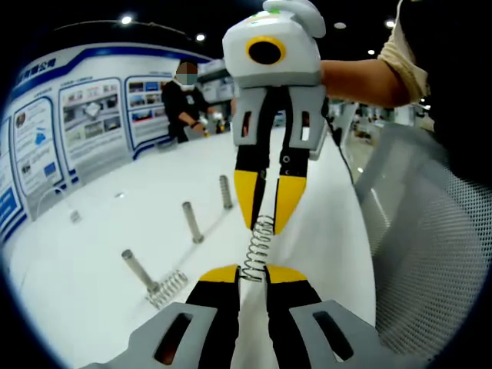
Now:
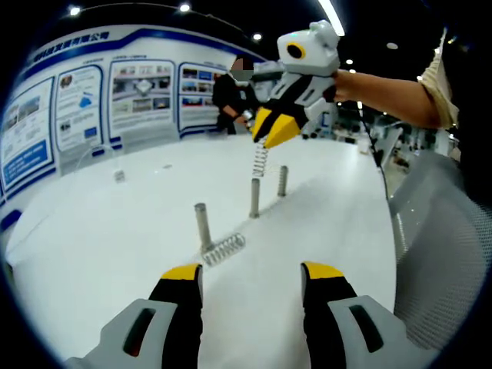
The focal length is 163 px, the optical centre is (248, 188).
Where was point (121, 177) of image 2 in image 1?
[77, 217]
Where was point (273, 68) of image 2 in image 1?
[218, 66]
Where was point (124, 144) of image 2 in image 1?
[80, 175]
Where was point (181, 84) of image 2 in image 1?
[128, 100]
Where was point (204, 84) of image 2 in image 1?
[152, 95]
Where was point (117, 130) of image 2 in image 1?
[74, 161]
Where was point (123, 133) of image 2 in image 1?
[79, 163]
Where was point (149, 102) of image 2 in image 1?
[100, 125]
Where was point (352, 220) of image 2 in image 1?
[312, 220]
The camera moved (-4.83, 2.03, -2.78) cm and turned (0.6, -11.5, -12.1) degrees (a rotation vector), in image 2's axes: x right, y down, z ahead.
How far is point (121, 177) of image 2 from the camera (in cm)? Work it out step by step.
Same point in image 1: (77, 217)
Lens distortion: too large to triangulate
Depth by eye ≈ 34.5 cm
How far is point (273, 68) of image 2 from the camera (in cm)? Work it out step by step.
Same point in image 1: (218, 66)
Lens distortion: too large to triangulate
Depth by eye ≈ 213.5 cm
